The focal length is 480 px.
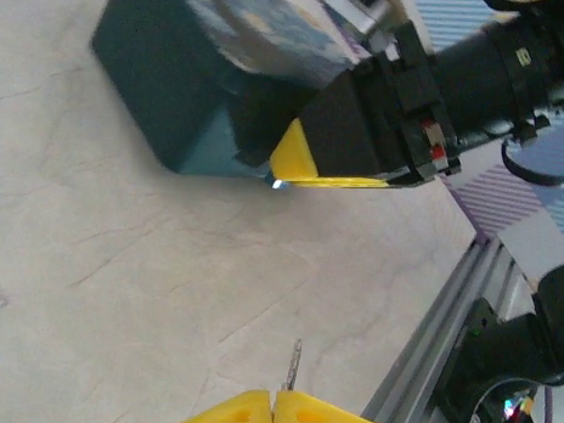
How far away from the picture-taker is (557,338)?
375 millimetres

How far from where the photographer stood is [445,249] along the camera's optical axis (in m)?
0.551

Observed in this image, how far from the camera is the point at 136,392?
21.1 centimetres

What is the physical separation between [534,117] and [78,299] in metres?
0.237

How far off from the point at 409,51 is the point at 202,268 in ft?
0.522

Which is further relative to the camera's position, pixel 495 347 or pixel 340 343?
pixel 495 347

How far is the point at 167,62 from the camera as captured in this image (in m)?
0.259

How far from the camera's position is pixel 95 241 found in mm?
238

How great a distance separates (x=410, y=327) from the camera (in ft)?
1.338

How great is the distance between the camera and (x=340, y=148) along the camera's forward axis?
0.830 feet

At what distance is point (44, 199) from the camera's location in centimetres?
23.0

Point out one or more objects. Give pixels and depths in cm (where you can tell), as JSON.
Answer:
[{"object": "dark teal box", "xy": [180, 79], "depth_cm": 25.4}, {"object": "key", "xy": [292, 368]}]

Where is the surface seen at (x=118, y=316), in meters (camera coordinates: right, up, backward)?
(-0.079, -0.051, -0.224)

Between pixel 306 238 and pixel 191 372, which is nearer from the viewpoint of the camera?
pixel 191 372

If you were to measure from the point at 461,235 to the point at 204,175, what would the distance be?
1.401ft

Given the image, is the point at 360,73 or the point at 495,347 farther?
the point at 495,347

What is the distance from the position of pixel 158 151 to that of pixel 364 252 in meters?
0.215

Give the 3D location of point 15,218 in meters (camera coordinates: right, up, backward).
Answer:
(-0.122, -0.003, -0.215)
